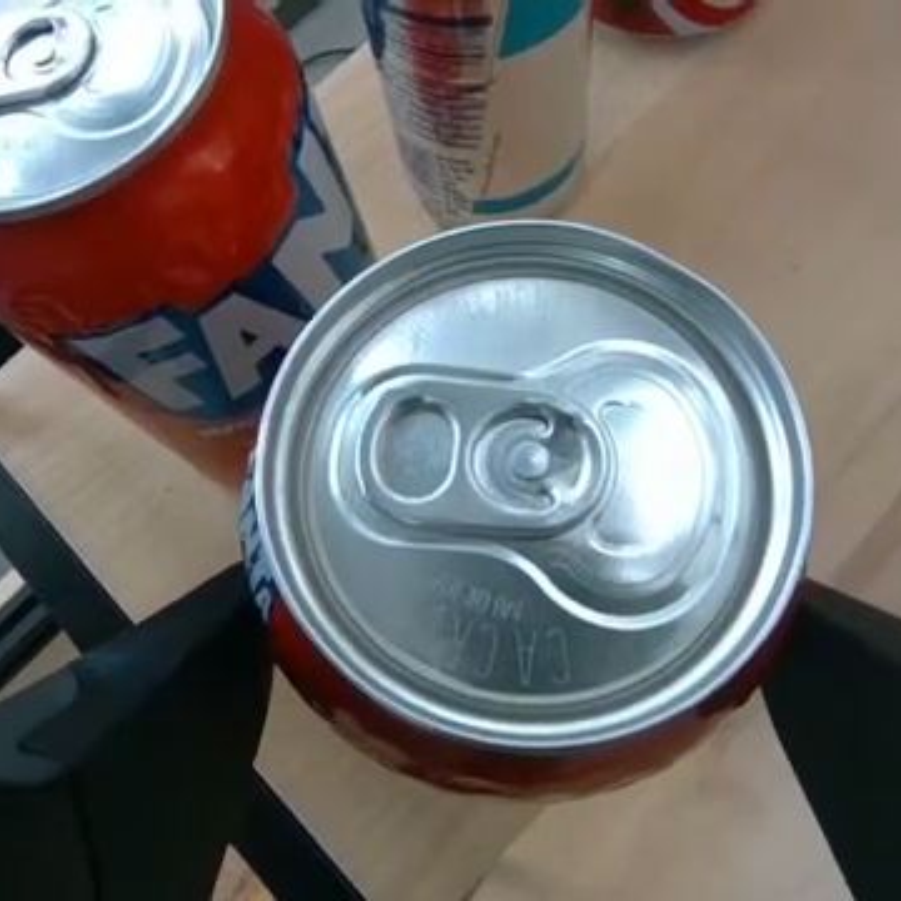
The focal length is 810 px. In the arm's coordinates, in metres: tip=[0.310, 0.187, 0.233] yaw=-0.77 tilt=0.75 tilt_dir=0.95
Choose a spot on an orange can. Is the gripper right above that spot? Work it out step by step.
Orange can: pixel (536, 501)
Where the gripper would land: (514, 599)
Gap right in the picture ≈ 0.005 m
Gap up in the picture ≈ 0.003 m
Picture right, in the arm's axes = (cos(yaw), sin(yaw)) = (cos(-0.77), sin(-0.77)) = (0.718, -0.696)
Picture up, in the arm's axes = (-sin(yaw), cos(yaw)) = (0.696, 0.718)
Move = gap right × picture right + gap up × picture up = 0.005 × (0.718, -0.696) + 0.003 × (0.696, 0.718) = (0.006, -0.001) m
New position = tip + move = (0.310, 0.187) + (0.006, -0.001) = (0.316, 0.186) m
Length of the move = √(0.006² + (-0.001)²) = 0.006 m
Lined up (within 0.02 m)? 0.006 < 0.02, so yes
